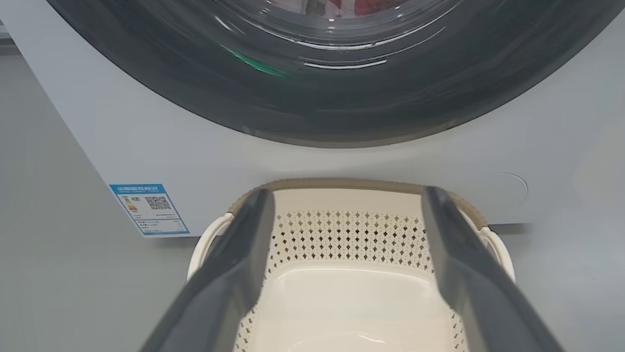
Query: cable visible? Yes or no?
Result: no
